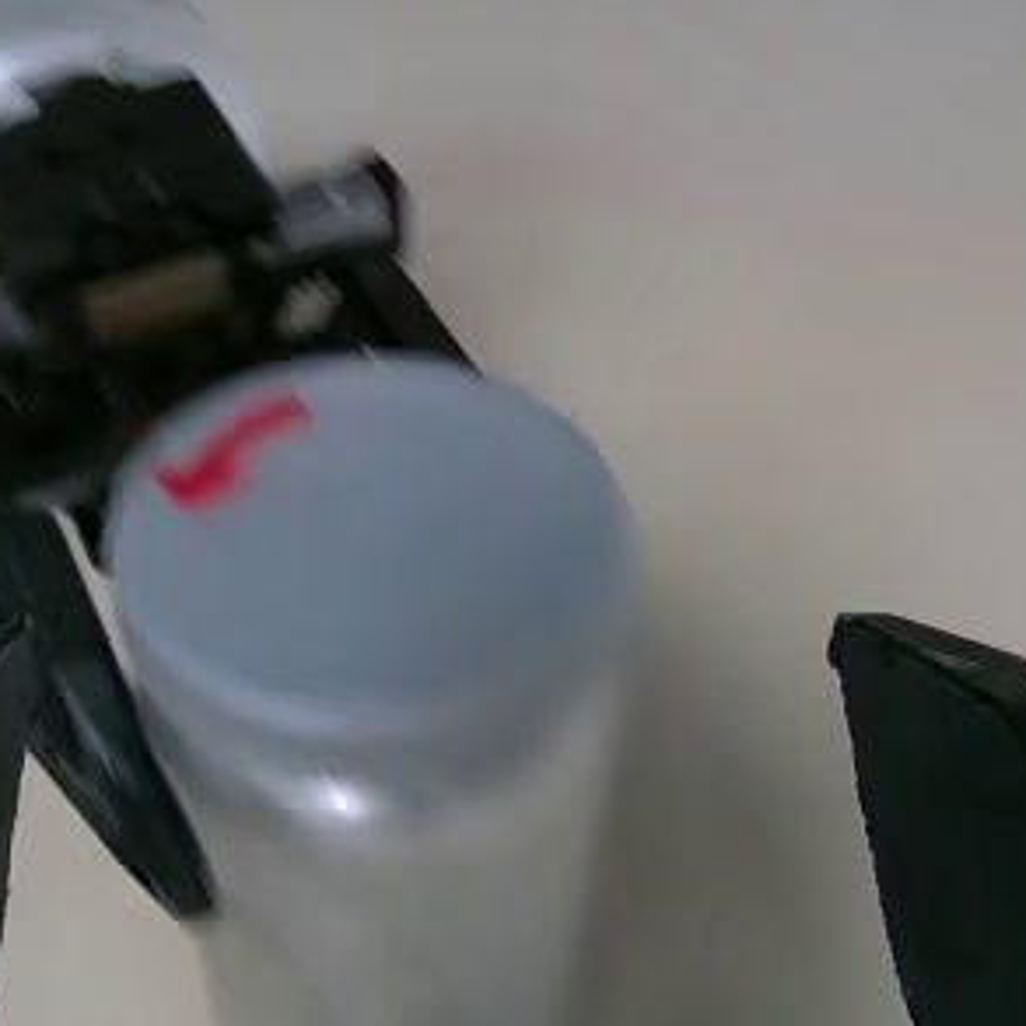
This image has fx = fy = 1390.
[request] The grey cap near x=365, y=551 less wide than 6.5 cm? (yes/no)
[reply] yes
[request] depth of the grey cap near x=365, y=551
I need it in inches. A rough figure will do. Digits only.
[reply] 5
